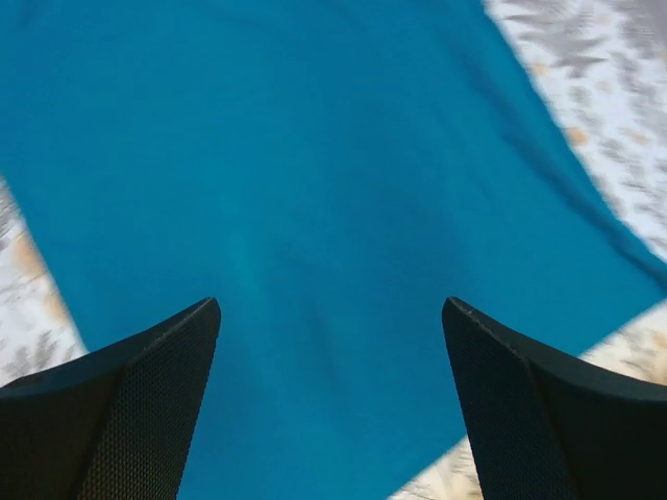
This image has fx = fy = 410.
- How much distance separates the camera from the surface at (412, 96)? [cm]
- ~35.5 cm
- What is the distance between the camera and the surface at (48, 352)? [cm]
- ~27.6 cm
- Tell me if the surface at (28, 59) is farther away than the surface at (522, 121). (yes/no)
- no
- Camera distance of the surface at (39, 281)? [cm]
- ~28.3 cm
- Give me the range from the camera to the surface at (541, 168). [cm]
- ~36.4 cm
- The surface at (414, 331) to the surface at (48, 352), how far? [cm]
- ~26.1 cm
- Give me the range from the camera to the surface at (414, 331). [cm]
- ~31.8 cm
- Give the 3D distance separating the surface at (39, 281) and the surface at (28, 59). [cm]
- ~16.9 cm
